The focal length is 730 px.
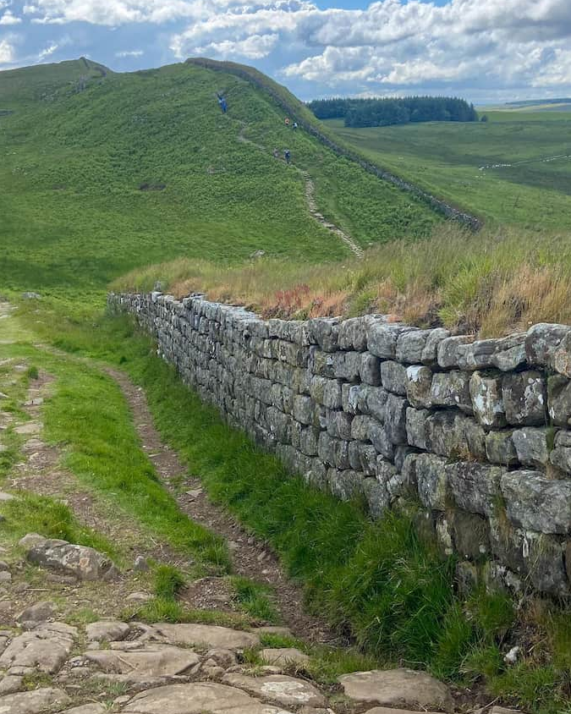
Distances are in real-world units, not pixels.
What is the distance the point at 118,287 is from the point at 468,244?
2673cm

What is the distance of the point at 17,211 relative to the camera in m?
62.2

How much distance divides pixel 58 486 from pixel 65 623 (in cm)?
446

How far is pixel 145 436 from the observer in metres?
14.7

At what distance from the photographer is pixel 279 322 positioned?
11.1 m

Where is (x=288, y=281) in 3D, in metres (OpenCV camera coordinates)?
(0.06, -1.53, 14.64)

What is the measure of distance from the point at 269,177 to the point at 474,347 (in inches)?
2443

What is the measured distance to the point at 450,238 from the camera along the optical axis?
33.2 ft

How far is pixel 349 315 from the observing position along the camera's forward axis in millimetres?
9302

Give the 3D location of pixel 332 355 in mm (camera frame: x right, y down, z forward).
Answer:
(600, -20, 9156)

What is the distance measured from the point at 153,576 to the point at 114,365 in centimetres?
1610

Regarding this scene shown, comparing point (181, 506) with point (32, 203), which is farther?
point (32, 203)

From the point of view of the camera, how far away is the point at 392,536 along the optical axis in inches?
275

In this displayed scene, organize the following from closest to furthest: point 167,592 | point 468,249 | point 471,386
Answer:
point 471,386 < point 167,592 < point 468,249

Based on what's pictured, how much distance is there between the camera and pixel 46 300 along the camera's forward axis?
123 ft

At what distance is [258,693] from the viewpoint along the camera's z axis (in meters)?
5.07

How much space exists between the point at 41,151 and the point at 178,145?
15537mm

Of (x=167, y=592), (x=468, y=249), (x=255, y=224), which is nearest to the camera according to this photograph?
(x=167, y=592)

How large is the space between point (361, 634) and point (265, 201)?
57365 mm

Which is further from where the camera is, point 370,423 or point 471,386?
point 370,423

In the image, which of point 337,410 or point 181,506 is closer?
point 337,410

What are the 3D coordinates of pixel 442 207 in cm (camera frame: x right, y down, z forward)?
(1220, -1159, 5565)

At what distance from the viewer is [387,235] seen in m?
52.2
